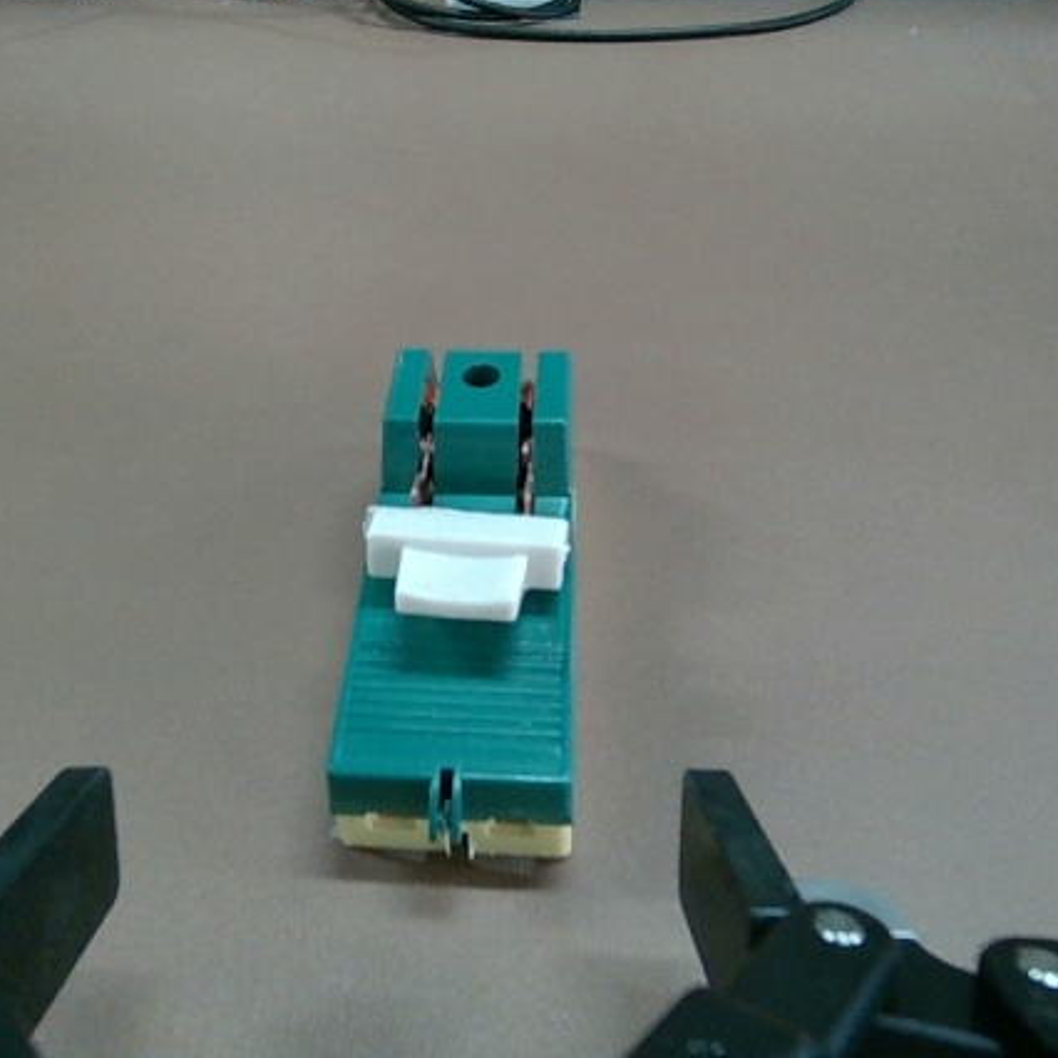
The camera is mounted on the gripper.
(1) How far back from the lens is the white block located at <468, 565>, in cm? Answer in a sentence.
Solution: In this image, the depth of the white block located at <468, 565> is roughly 18.0cm.
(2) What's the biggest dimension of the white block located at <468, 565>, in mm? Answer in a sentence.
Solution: Measured along its longest side, the white block located at <468, 565> is about 37mm.
